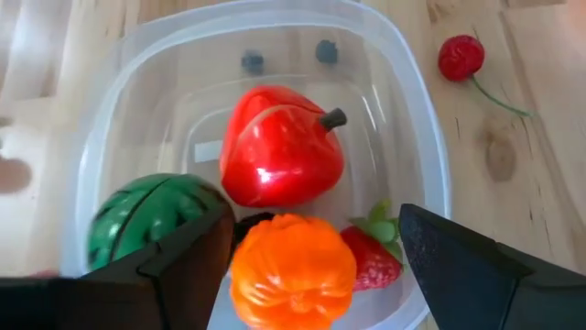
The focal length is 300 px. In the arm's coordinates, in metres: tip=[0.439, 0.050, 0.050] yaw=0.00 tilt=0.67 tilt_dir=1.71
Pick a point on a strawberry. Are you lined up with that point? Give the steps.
Strawberry: at (375, 258)
Going straight down, the gripper lands at: (322, 220)
Gap right in the image ≈ 0.023 m
Gap up in the image ≈ -0.013 m
Image right, in the arm's axes = (cos(yaw), sin(yaw)) = (cos(0.00), sin(0.00)) = (1.000, 0.000)
Image up, in the arm's axes = (-sin(yaw), cos(yaw)) = (0.000, 1.000)
Move = gap right · image right + gap up · image up = 0.023 · (1.000, 0.000) + (-0.013) · (0.000, 1.000) = (0.023, -0.013) m
New position = tip + move = (0.439, 0.050) + (0.023, -0.013) = (0.462, 0.037) m
Length of the move = √(0.023² + (-0.013)²) = 0.026 m
Lined up (within 0.02 m)? 0.026 ≥ 0.02, so no
